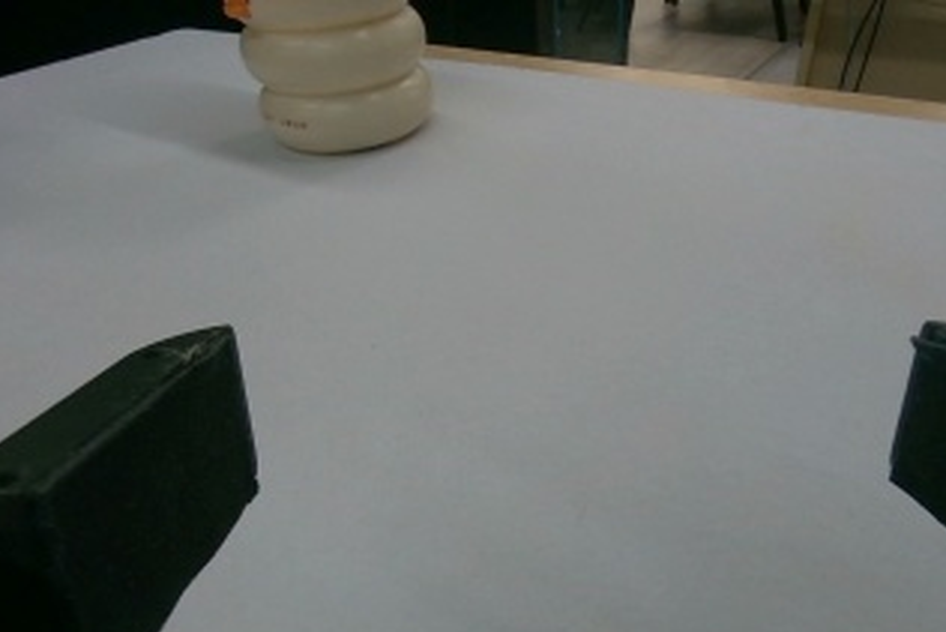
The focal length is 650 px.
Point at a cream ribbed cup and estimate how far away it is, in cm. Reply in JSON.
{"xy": [339, 76], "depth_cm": 34.3}
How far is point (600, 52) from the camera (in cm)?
201.1
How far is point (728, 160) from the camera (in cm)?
34.1
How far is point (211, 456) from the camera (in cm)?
7.8
